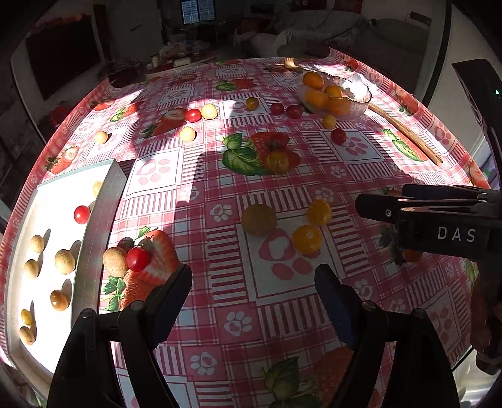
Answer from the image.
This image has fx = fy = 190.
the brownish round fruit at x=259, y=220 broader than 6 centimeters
No

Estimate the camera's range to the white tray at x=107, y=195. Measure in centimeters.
Approx. 16 centimeters

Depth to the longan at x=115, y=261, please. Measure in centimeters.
Approx. 12 centimeters

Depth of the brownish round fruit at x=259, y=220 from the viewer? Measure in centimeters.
Approx. 14 centimeters

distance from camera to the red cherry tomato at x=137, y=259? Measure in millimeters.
Approx. 129 millimeters

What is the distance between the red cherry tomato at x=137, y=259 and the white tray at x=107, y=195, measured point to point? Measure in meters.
Approx. 0.08 meters

